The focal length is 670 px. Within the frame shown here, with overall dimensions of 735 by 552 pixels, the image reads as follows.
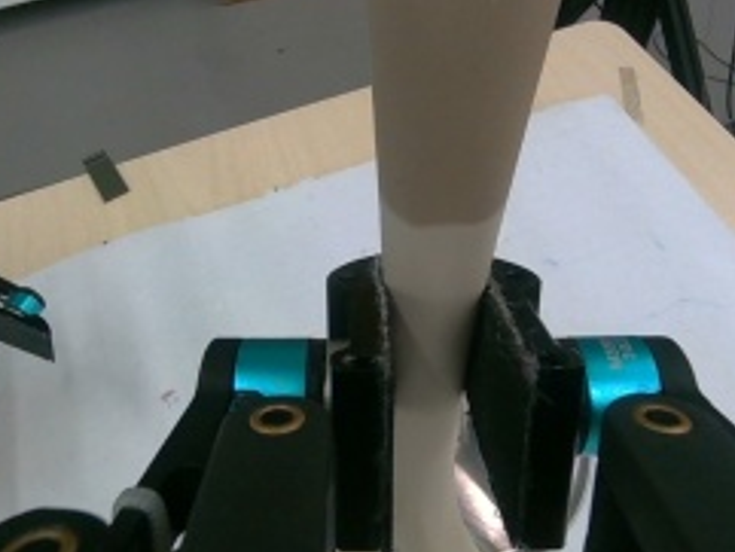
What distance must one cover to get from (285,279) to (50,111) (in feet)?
4.65

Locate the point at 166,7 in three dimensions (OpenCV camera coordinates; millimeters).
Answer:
(-550, -732, 1810)

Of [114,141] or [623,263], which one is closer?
[623,263]

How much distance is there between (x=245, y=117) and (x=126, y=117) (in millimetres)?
287

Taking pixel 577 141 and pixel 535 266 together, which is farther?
pixel 577 141

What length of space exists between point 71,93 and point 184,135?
0.36 metres

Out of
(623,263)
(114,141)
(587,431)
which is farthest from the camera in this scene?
(114,141)

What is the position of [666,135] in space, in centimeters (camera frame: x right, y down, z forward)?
(22.6, -10.6, 50.4)

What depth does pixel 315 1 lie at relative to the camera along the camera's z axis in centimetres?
177.6

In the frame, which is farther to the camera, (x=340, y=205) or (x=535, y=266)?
(x=340, y=205)

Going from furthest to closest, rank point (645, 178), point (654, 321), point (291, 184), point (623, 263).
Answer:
point (291, 184), point (645, 178), point (623, 263), point (654, 321)

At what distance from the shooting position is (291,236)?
17.60 inches

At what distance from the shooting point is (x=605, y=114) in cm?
49.6

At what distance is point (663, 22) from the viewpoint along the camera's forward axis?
4.271 feet

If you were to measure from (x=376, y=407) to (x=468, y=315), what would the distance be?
0.02 meters

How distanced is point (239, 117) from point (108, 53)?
18.20 inches

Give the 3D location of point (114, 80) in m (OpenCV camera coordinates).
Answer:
(-0.627, -0.484, 1.639)

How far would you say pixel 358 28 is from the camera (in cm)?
170.1

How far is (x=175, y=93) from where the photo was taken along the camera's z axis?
1.60 m

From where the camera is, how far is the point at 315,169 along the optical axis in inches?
19.91

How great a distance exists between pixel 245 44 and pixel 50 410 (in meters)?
1.47

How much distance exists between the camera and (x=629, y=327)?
0.39 metres

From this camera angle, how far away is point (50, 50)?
1.73 meters
